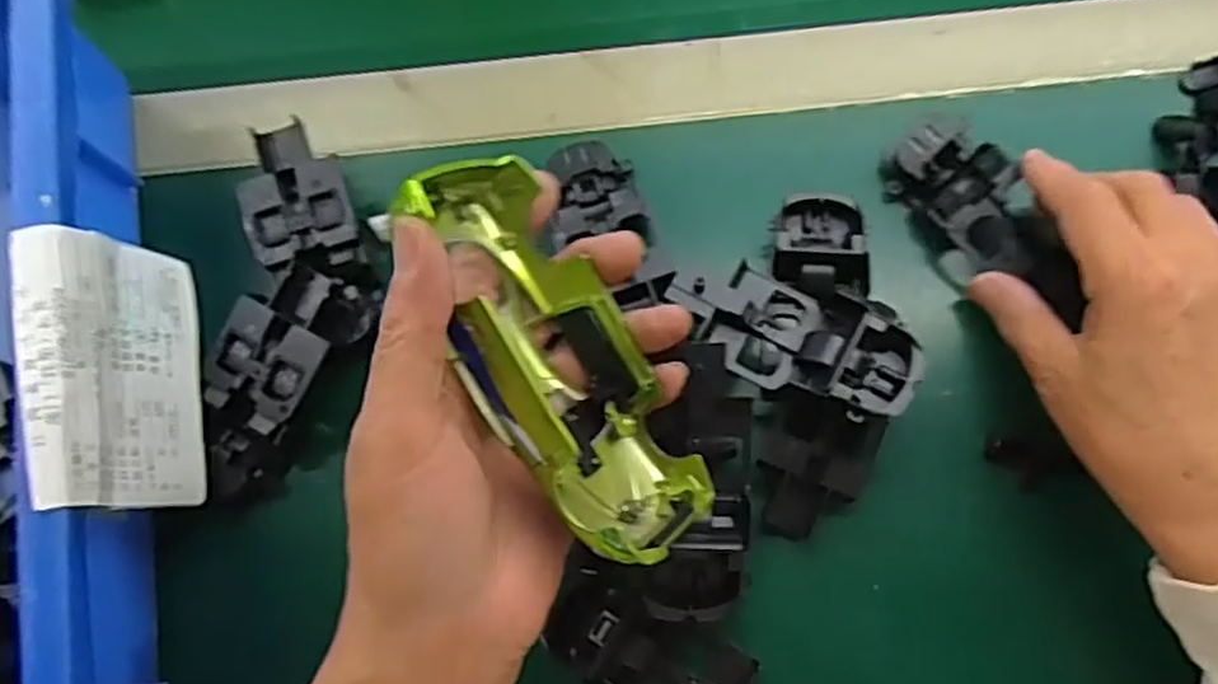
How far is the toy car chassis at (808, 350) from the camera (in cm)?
33.4
